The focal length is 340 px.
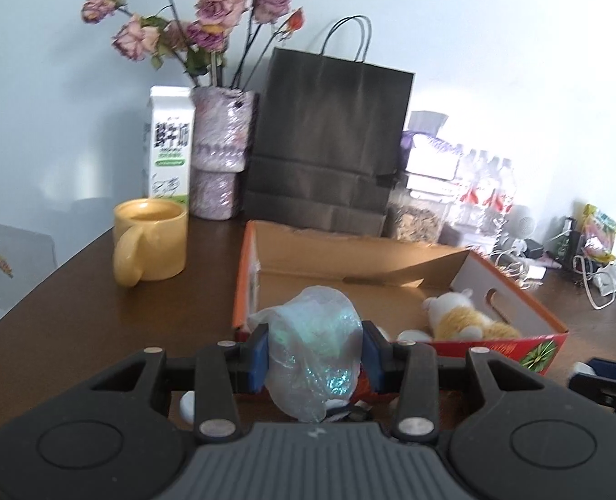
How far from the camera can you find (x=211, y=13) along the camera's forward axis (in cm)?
38.7

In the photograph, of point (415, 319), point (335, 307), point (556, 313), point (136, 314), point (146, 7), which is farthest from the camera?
point (146, 7)

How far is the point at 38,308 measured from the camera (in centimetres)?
27.7

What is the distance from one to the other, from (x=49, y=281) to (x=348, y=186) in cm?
49.4

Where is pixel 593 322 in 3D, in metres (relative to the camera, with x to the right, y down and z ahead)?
(0.521, 0.137, 0.447)

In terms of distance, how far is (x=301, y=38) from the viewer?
0.58 metres

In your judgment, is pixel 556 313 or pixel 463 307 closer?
pixel 463 307

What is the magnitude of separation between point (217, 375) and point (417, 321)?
0.35 meters

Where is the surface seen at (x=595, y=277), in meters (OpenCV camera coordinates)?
(0.725, 0.073, 0.627)

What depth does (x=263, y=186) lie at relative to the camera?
0.59 m

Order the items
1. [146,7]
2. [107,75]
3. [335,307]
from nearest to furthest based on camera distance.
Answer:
[335,307]
[146,7]
[107,75]

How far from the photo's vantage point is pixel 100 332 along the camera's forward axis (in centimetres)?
27.6

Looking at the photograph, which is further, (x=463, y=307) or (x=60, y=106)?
(x=60, y=106)

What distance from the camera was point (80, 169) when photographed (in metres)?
0.68

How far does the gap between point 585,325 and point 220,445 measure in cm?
63.9

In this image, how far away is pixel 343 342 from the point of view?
133 mm

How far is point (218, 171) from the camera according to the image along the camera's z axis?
22.45 inches

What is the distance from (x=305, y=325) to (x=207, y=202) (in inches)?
20.32

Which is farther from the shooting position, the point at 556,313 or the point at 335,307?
the point at 556,313

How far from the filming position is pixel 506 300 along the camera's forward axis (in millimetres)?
378

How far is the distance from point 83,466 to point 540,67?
935 millimetres

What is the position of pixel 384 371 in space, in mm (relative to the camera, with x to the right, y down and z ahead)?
(23, 37, 98)

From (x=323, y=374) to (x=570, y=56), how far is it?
3.163 ft
